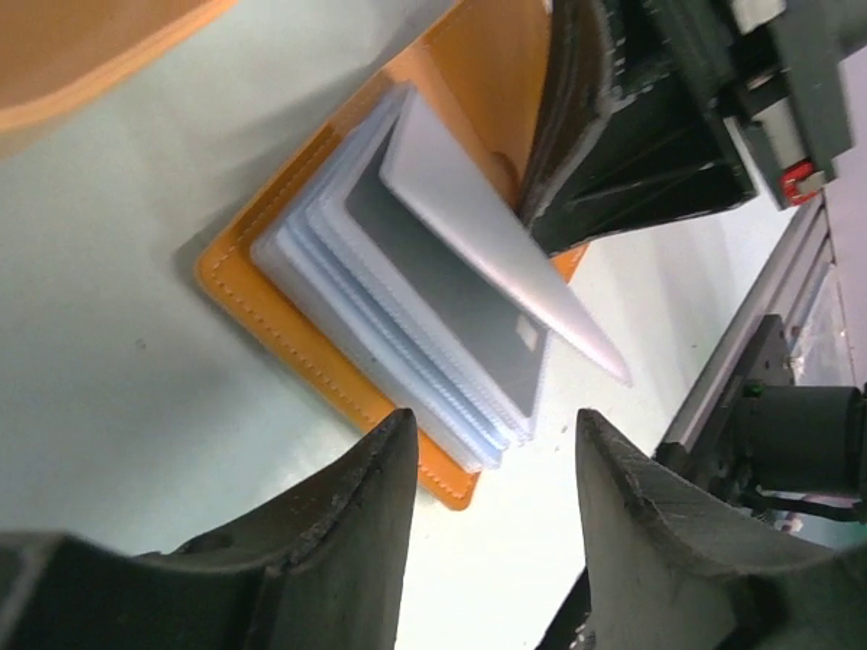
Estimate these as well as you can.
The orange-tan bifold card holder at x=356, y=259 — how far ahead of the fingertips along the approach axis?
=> 2.6cm.
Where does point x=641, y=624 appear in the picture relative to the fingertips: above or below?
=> Below.
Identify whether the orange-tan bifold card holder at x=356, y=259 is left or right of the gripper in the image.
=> Left.
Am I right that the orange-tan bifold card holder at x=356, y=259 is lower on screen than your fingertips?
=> No.
